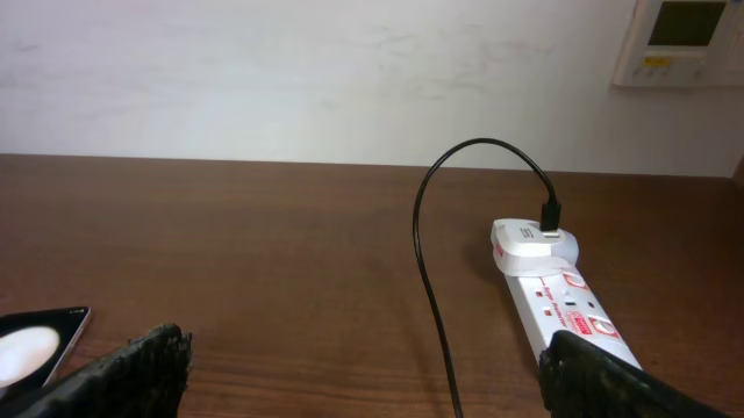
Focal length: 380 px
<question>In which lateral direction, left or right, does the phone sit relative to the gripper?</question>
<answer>left</answer>
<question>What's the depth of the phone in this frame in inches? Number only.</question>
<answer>11.7</answer>
